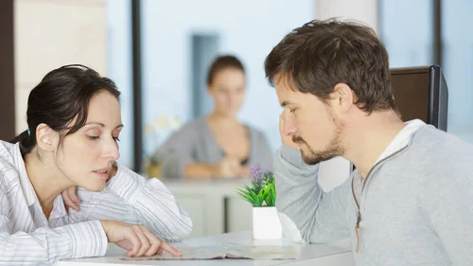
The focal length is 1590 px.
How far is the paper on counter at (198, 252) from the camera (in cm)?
307.8
